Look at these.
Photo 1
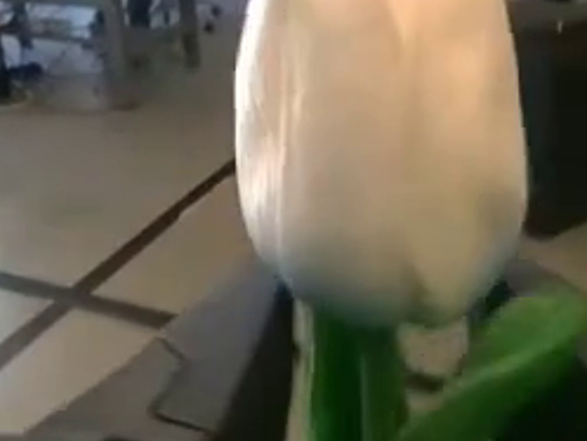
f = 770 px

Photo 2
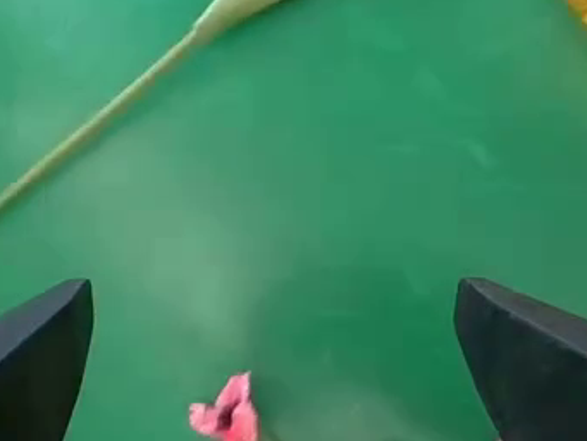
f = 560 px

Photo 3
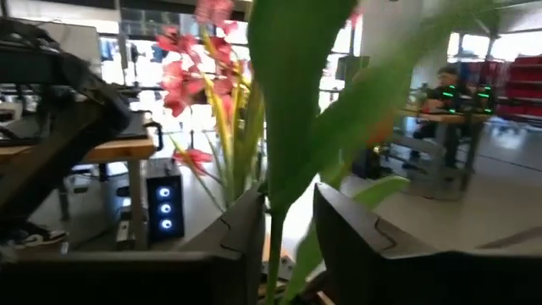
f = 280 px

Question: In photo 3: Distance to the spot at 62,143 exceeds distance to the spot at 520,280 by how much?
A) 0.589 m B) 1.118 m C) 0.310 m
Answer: C

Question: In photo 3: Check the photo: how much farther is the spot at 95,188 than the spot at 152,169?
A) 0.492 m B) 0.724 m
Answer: A

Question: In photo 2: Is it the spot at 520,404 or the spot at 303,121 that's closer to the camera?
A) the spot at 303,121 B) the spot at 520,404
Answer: B

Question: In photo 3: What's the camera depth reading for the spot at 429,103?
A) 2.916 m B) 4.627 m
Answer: A

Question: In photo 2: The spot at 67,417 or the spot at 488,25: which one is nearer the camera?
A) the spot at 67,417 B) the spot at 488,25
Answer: A

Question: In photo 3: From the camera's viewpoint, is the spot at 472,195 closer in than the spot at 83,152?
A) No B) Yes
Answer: A

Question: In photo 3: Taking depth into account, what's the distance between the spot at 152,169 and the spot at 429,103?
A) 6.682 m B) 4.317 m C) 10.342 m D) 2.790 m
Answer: D

